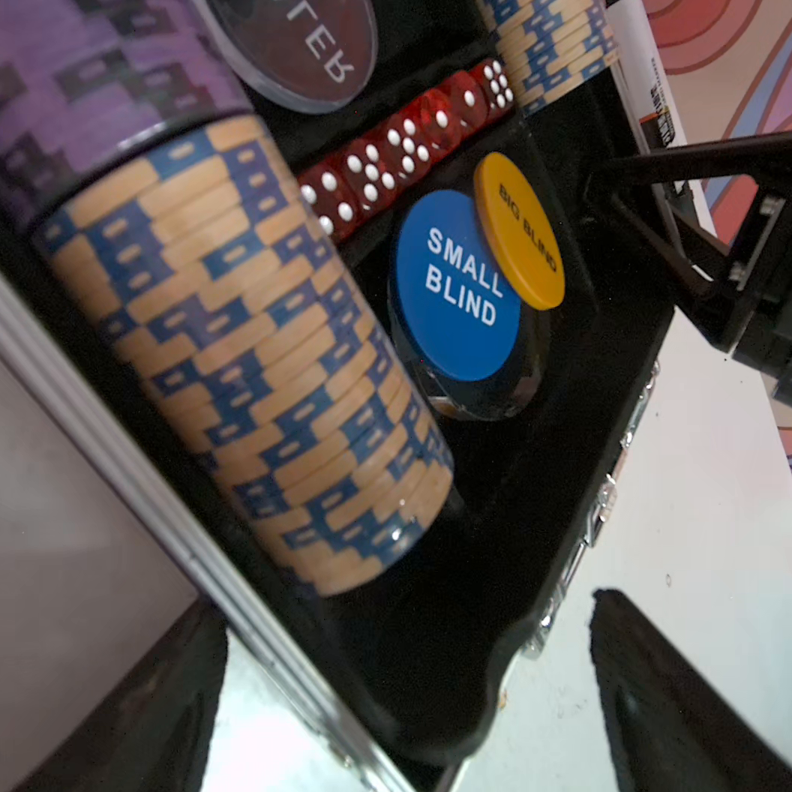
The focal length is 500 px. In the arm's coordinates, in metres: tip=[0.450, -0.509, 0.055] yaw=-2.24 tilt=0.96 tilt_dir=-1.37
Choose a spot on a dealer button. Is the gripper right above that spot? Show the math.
Dealer button: pixel (280, 7)
Spot straight below the gripper: (311, 593)
Gap right in the picture ≈ -0.023 m
Gap up in the picture ≈ 0.124 m
Picture right, in the arm's axes = (cos(yaw), sin(yaw)) = (cos(-2.24), sin(-2.24)) = (-0.620, -0.784)
Picture up, in the arm's axes = (-sin(yaw), cos(yaw)) = (0.784, -0.620)
Move = gap right × picture right + gap up × picture up = -0.023 × (-0.620, -0.784) + 0.124 × (0.784, -0.620) = (0.111, -0.059) m
Target = tip + move = (0.450, -0.509) + (0.111, -0.059) = (0.561, -0.568) m
Length of the move = √(0.111² + (-0.059)²) = 0.126 m
Lined up (within 0.02 m)? 0.126 ≥ 0.02, so no
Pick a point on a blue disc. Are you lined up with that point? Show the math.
Blue disc: pixel (457, 289)
Spot straight below the gripper: (311, 593)
Gap right in the picture ≈ 0.029 m
Gap up in the picture ≈ 0.070 m
Picture right, in the arm's axes = (cos(yaw), sin(yaw)) = (cos(-2.24), sin(-2.24)) = (-0.620, -0.784)
Picture up, in the arm's axes = (-sin(yaw), cos(yaw)) = (0.784, -0.620)
Move = gap right × picture right + gap up × picture up = 0.029 × (-0.620, -0.784) + 0.070 × (0.784, -0.620) = (0.037, -0.066) m
Target = tip + move = (0.450, -0.509) + (0.037, -0.066) = (0.487, -0.575) m
Length of the move = √(0.037² + (-0.066)²) = 0.076 m
Lined up (within 0.02 m)? 0.076 ≥ 0.02, so no
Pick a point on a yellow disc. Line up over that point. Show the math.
Yellow disc: pixel (521, 232)
Spot straight below the gripper: (311, 593)
Gap right in the picture ≈ 0.055 m
Gap up in the picture ≈ 0.092 m
Picture right, in the arm's axes = (cos(yaw), sin(yaw)) = (cos(-2.24), sin(-2.24)) = (-0.620, -0.784)
Picture up, in the arm's axes = (-sin(yaw), cos(yaw)) = (0.784, -0.620)
Move = gap right × picture right + gap up × picture up = 0.055 × (-0.620, -0.784) + 0.092 × (0.784, -0.620) = (0.038, -0.100) m
Target = tip + move = (0.450, -0.509) + (0.038, -0.100) = (0.488, -0.609) m
Length of the move = √(0.038² + (-0.100)²) = 0.107 m
Lined up already (within 0.02 m)? 0.107 ≥ 0.02, so no
